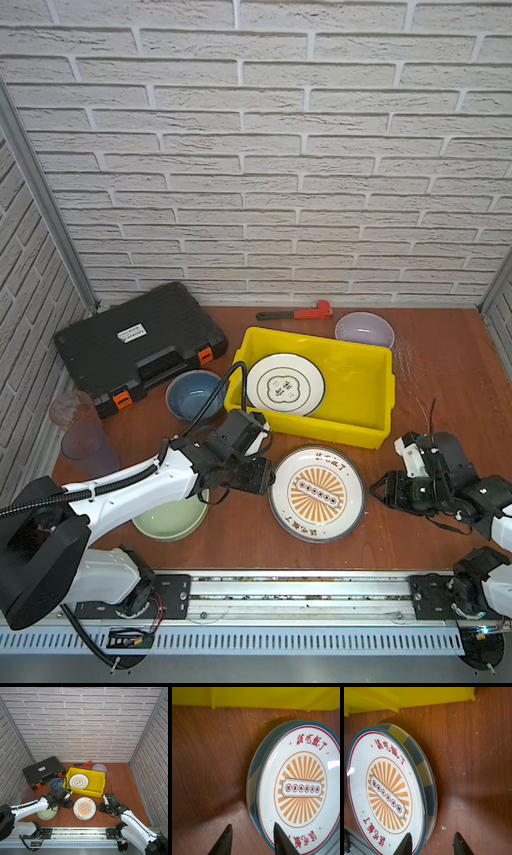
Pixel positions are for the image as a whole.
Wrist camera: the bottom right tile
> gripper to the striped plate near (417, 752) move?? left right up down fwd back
Left by 0.016m, up by 0.055m, forward by 0.066m
